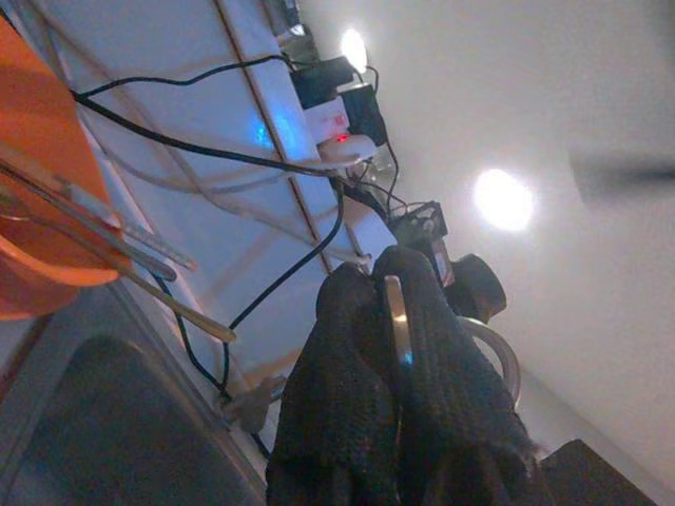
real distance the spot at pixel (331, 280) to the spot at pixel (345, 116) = 434mm.
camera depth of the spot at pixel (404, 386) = 63mm.
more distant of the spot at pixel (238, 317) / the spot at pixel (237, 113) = The spot at pixel (238, 317).
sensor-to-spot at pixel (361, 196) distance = 499mm.
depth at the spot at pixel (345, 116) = 492mm.
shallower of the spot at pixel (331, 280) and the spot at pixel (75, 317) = The spot at pixel (331, 280).
